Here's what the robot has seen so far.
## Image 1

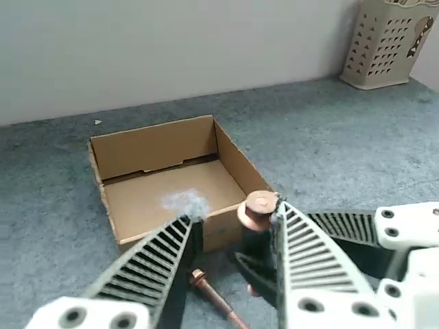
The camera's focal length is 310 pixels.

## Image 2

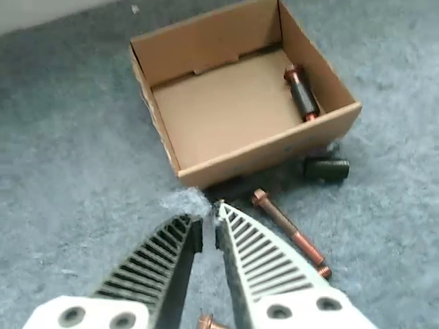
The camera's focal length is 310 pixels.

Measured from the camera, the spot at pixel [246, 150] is two hundred twenty-seven millimetres away.
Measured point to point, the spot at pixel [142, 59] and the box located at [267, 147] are one hundred fifty-seven millimetres apart.
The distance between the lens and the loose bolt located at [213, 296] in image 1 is two hundred fifty-seven millimetres.
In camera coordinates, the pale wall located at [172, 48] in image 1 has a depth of four hundred seventy-nine millimetres.
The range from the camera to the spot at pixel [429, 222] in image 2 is two hundred forty-four millimetres.
